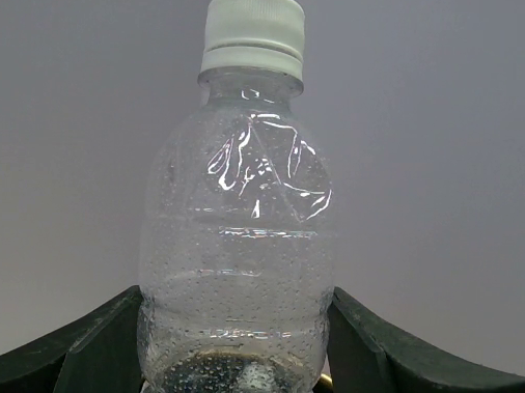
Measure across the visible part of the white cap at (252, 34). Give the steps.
Actual size: about 3.0 cm
Edge pixels: (205, 30), (304, 39)
Size in pixels = sqrt((304 - 205)^2 + (39 - 30)^2) = 99 px
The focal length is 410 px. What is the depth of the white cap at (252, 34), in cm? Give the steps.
Depth = focal length * actual size / size in pixels = 410 * 3.0 / 99 = 12.4 cm
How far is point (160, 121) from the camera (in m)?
0.544
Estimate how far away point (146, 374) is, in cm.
12.7
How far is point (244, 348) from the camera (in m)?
0.120
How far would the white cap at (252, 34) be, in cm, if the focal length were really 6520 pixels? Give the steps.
Depth = focal length * actual size / size in pixels = 6520 * 3.0 / 99 = 197.6 cm
